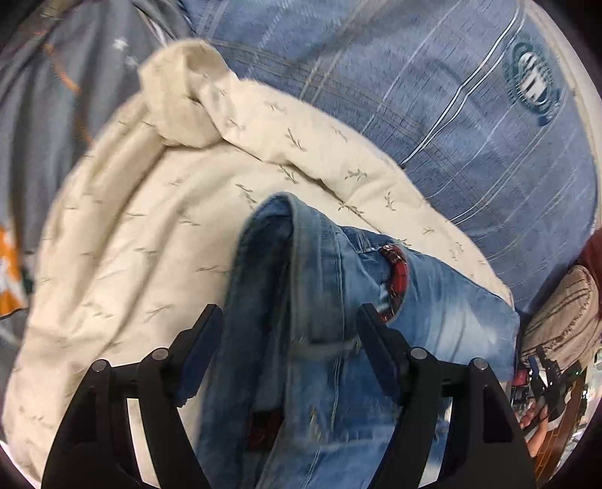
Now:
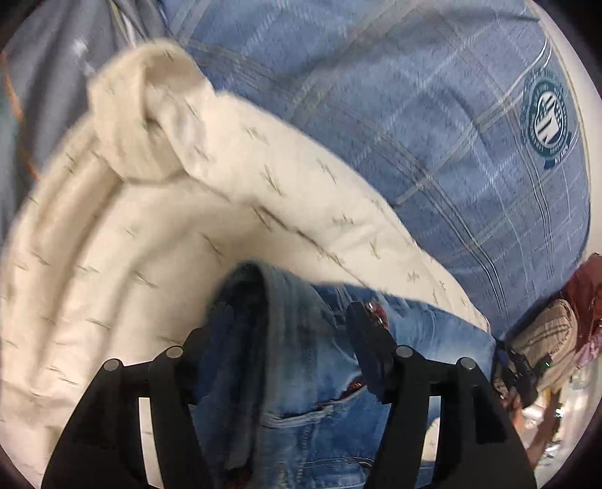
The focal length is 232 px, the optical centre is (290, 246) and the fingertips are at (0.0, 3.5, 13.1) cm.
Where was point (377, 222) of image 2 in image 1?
[389, 176]
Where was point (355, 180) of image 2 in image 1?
[364, 142]
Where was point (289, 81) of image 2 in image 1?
[299, 66]
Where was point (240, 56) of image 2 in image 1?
[257, 49]
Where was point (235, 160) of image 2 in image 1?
[262, 127]
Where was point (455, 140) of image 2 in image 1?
[447, 103]
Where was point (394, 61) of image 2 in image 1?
[383, 41]
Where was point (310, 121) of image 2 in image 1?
[320, 96]
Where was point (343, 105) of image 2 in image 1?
[346, 81]
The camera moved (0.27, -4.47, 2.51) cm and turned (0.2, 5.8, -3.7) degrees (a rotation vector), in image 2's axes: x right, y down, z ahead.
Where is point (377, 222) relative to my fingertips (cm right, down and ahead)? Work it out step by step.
Match in image 1: (389, 176)
Lens distortion: too large to triangulate
Depth by eye ≈ 22.4 cm
Right of the camera ≈ 8.8 cm
Down from the camera ≈ -2.5 cm
Offset = (right, down, depth) - fingertips = (8.8, -2.5, 22.4) - (0.0, 3.5, 13.1) = (8.8, -6.0, 9.3) cm
Between the fingers? no
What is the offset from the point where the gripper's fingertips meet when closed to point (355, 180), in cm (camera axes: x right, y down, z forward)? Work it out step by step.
Match in image 1: (364, 142)
Lens distortion: too large to triangulate
Depth by eye ≈ 20.8 cm
Right of the camera ≈ 6.1 cm
Down from the camera ≈ -6.3 cm
Offset = (right, down, depth) - fingertips = (6.1, -6.3, 20.8) - (0.0, 3.5, 13.1) = (6.1, -9.8, 7.7) cm
Between the fingers? no
